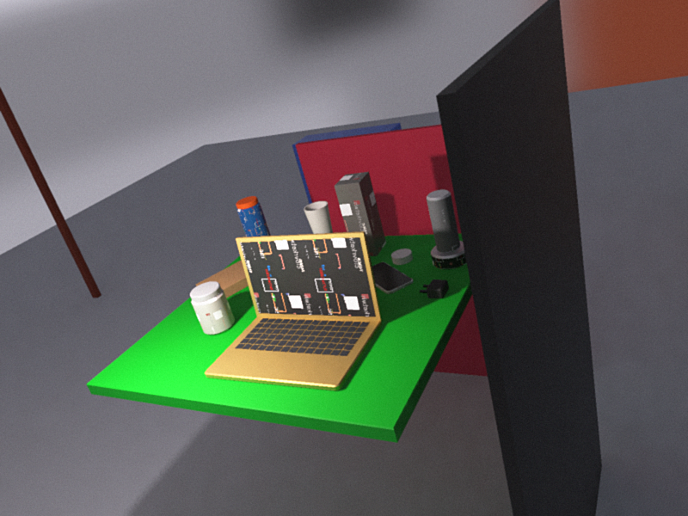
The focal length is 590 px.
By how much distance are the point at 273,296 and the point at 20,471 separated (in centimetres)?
168.3

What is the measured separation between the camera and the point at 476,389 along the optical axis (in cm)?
205.4

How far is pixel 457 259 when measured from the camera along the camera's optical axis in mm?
1295

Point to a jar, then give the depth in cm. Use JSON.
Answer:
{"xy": [252, 217], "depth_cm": 163.7}

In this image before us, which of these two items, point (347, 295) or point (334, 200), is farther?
point (334, 200)

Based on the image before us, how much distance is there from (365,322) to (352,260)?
5.19 inches

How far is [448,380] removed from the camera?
7.000 ft

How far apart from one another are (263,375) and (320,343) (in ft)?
0.415

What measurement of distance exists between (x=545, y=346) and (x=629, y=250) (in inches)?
74.50

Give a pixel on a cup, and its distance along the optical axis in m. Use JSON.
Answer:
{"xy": [319, 217], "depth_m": 1.571}

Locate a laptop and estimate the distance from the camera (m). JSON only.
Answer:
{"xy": [304, 310], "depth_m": 1.248}

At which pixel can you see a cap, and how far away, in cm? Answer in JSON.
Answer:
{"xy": [402, 256], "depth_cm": 139.0}

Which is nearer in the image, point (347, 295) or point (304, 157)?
point (347, 295)

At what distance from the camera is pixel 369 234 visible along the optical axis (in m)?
1.446

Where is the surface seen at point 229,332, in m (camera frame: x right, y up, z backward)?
(-0.255, -0.165, -1.308)

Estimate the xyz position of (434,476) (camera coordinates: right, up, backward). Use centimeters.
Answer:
(27.1, -65.1, -175.6)

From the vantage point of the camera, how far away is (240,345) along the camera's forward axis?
1219 mm

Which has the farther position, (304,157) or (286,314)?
(304,157)

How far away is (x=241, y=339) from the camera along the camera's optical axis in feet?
4.077

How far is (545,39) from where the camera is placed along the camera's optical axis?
1013 mm

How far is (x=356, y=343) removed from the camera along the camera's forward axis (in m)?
1.117
